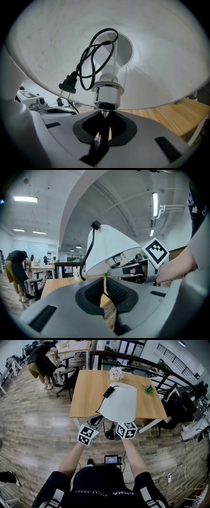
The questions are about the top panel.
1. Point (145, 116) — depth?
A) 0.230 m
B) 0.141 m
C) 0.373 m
C
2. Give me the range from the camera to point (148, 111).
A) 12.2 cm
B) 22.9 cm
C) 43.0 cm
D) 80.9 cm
C
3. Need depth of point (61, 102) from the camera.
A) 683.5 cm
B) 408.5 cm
B
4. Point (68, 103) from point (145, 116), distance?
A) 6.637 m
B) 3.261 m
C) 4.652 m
A
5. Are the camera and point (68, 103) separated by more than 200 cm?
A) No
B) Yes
B
